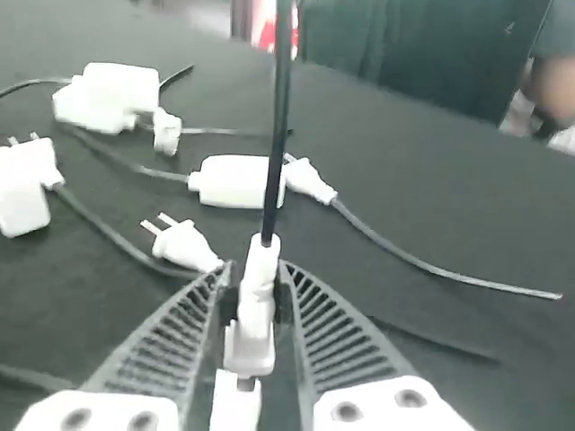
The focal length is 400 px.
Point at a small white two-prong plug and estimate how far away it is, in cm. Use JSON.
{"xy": [181, 244], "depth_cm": 19.5}
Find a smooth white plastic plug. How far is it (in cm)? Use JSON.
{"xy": [230, 180], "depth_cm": 22.9}
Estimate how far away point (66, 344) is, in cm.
16.4
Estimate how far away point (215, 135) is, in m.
0.289
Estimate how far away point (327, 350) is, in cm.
9.3
